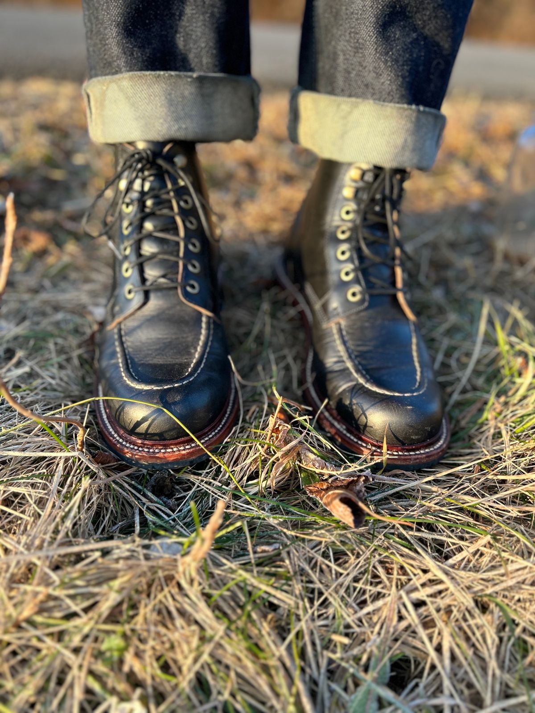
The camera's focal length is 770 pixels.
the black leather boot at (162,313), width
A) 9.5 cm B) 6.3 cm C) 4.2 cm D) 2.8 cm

A) 9.5 cm

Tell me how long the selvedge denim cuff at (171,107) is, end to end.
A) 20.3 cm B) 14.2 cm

B) 14.2 cm

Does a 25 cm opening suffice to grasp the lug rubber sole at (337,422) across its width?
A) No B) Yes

B) Yes

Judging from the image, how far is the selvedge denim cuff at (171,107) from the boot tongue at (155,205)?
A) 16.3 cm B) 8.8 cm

B) 8.8 cm

